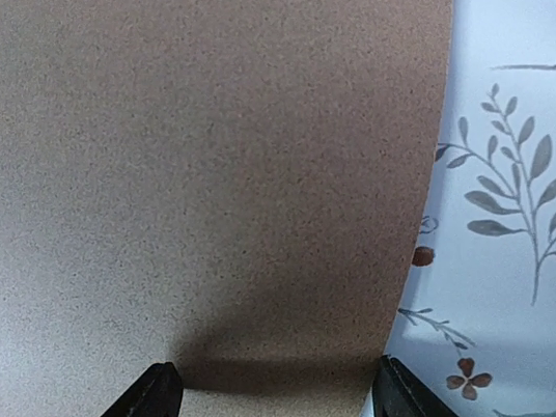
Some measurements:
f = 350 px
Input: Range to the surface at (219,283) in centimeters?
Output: 9.3
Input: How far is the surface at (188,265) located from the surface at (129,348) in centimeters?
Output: 3.5
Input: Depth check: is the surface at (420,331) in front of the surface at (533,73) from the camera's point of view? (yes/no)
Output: no
